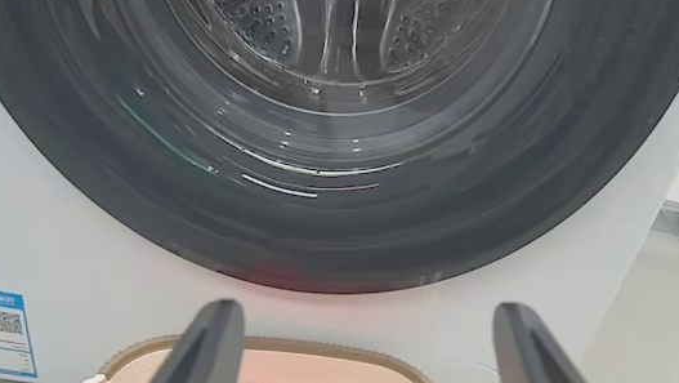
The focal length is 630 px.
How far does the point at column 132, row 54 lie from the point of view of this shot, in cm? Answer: 46.2 centimeters
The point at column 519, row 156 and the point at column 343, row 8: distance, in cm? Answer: 16.9 centimeters
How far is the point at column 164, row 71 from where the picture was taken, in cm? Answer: 46.9 centimeters
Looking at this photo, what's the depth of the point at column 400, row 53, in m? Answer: 0.482 meters
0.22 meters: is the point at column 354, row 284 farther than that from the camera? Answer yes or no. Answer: yes
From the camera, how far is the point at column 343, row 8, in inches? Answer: 18.9 inches
